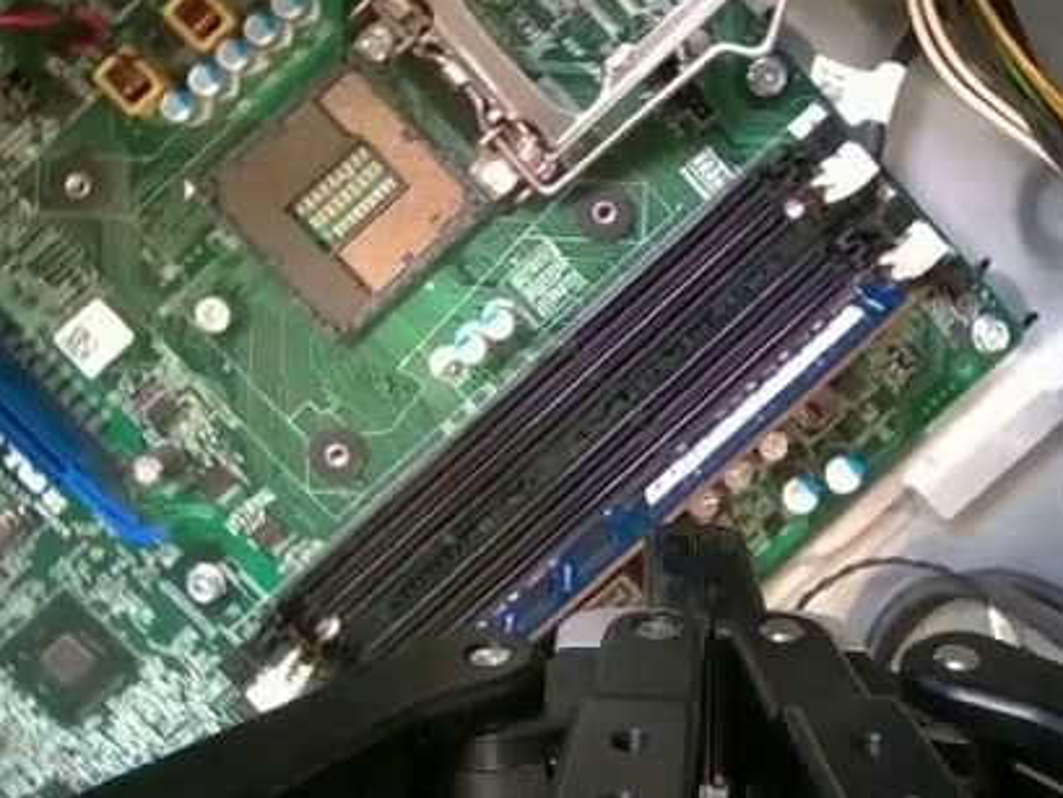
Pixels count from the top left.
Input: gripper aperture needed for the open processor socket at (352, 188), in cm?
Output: It's about 3.9 centimeters across.
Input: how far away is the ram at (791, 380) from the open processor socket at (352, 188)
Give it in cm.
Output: It's about 9.4 centimeters.
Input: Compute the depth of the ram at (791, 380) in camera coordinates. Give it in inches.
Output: Estimated at 7.4 inches.
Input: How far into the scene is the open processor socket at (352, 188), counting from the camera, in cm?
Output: Around 20.6 centimeters.
